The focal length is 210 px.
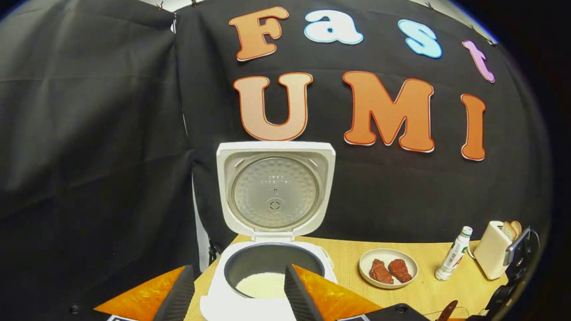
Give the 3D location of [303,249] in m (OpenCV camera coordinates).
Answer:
(0.050, 0.228, 0.443)

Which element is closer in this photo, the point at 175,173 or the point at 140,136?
the point at 140,136

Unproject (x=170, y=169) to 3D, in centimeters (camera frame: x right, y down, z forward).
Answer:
(-52.0, 3.4, 85.1)

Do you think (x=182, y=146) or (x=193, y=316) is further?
(x=182, y=146)

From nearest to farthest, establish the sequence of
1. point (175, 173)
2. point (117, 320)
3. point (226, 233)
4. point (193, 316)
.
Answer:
point (117, 320) → point (193, 316) → point (175, 173) → point (226, 233)

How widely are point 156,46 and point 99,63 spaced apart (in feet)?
1.24

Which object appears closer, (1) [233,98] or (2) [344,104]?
(2) [344,104]

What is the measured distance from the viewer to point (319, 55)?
2.458 feet

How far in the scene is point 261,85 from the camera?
0.84 m

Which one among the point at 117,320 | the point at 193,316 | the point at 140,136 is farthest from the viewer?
the point at 140,136

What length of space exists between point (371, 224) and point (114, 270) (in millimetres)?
1032

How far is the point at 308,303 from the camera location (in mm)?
88

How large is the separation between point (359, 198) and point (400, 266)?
13.53 inches

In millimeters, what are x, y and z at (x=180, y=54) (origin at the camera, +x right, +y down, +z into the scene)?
(-519, -683, 910)

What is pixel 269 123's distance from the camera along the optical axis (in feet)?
2.81

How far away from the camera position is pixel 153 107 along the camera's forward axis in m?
0.75

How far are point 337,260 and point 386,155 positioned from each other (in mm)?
453

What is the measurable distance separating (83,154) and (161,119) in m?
0.42

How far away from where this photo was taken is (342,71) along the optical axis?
0.73m

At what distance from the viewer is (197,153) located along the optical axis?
1.00 m

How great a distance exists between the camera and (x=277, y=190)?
45.2 centimetres

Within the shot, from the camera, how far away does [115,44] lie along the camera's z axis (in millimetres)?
519

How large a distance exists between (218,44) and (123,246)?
3.698 ft
